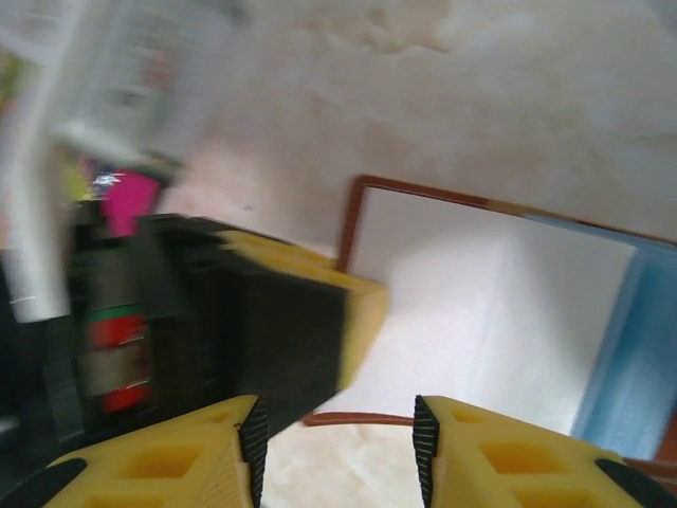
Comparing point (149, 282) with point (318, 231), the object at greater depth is point (318, 231).
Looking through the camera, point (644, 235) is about 5.7 in away.
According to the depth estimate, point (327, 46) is 8.2 in from the camera.
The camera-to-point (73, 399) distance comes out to 3.0 in.
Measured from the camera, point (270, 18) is 8.9 in away.
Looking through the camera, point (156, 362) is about 3.1 in away.
